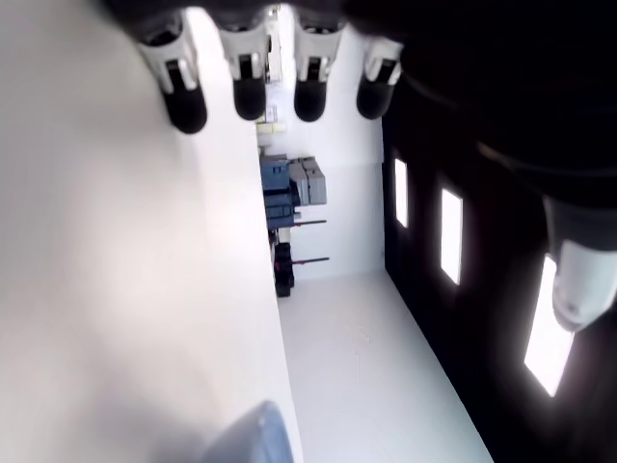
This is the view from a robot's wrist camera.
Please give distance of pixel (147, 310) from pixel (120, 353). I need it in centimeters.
1.9 centimeters
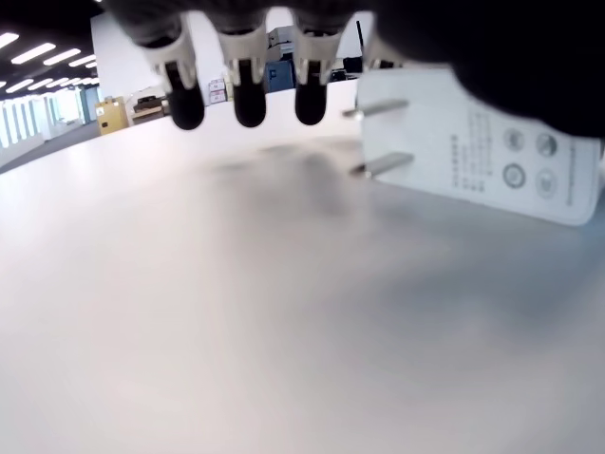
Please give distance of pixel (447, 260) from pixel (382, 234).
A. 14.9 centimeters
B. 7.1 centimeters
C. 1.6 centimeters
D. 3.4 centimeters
C
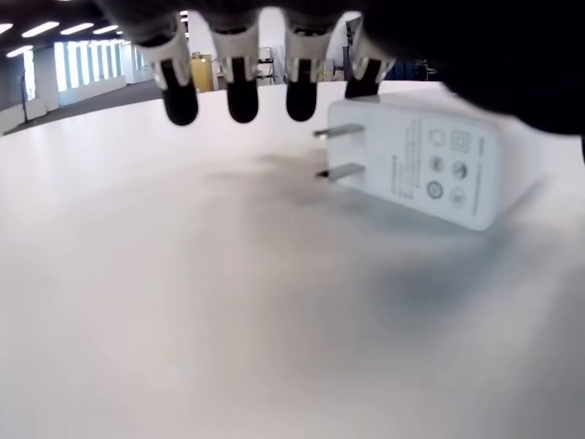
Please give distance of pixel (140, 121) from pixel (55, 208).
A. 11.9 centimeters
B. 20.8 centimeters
B
